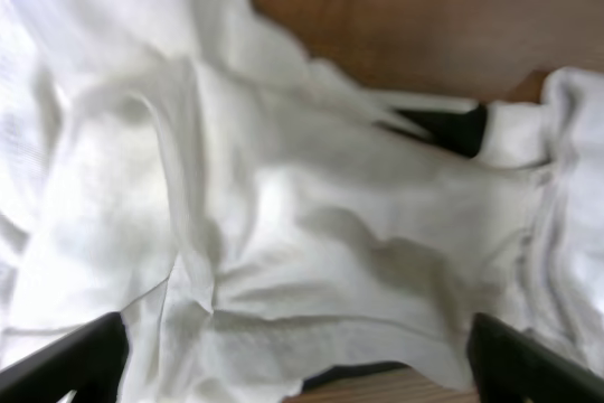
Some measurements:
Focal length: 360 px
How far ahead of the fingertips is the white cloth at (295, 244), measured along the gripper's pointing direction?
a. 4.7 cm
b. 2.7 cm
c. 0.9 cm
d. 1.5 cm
a.
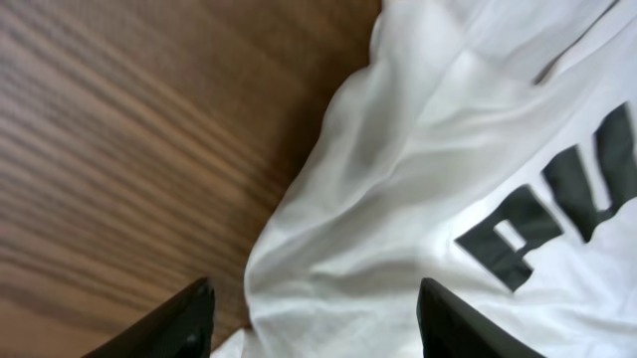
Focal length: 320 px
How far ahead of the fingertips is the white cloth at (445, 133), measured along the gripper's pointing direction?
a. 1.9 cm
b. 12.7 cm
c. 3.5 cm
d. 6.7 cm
d.
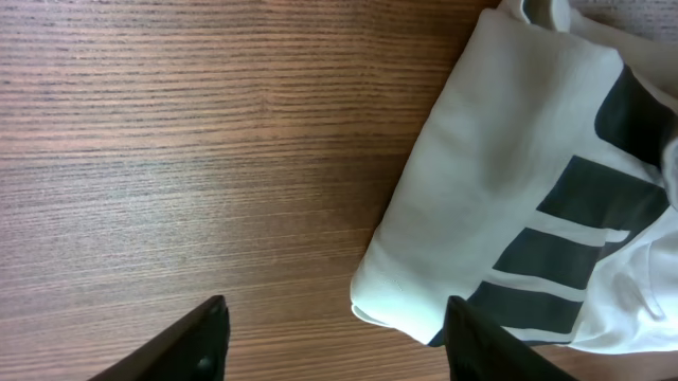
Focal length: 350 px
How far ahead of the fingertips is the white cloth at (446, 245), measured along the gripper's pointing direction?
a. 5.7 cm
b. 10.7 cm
a.
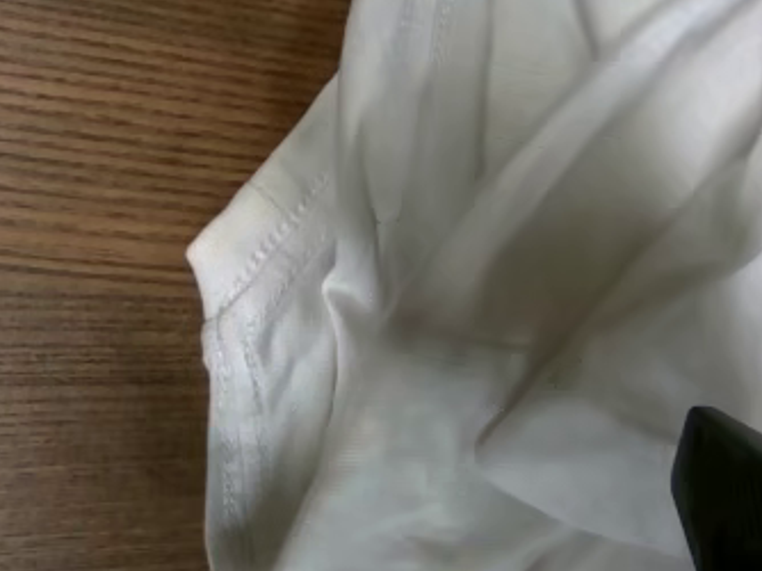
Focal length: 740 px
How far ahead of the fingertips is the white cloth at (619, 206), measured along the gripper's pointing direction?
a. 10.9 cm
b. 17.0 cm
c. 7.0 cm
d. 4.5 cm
c.
